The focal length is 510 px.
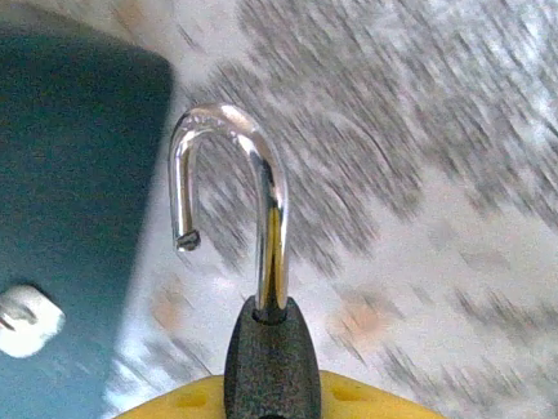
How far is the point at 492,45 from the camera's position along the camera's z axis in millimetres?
104

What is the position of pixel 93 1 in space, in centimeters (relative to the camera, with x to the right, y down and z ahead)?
(-7.0, -7.9, 18.7)

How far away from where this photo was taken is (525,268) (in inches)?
4.06

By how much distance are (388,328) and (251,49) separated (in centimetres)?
8.4

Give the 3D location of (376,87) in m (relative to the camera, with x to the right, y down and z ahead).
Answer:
(0.023, -0.029, 0.120)

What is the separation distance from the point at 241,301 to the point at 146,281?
46 millimetres

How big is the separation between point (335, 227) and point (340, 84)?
1.42 inches

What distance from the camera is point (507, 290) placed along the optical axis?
10.6cm

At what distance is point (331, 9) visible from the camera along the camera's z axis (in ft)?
0.413

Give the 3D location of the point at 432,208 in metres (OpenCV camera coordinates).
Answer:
(0.034, 0.000, 0.114)

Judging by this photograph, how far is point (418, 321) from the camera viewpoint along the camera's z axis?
118 mm

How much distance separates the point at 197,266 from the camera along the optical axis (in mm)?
163

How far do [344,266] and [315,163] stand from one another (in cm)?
2.8

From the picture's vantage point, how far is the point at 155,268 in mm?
176

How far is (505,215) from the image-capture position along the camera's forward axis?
0.105 m

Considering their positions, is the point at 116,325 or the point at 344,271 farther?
the point at 116,325

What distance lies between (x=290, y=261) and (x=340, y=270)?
0.016 meters

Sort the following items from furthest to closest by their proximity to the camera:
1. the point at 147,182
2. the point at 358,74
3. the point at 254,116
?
the point at 147,182 → the point at 254,116 → the point at 358,74

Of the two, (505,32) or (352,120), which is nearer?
(505,32)

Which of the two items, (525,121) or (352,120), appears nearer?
(525,121)

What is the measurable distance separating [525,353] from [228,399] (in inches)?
2.58

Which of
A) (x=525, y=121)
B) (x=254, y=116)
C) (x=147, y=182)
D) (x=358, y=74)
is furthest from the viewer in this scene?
(x=147, y=182)

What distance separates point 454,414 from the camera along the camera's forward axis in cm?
11.4
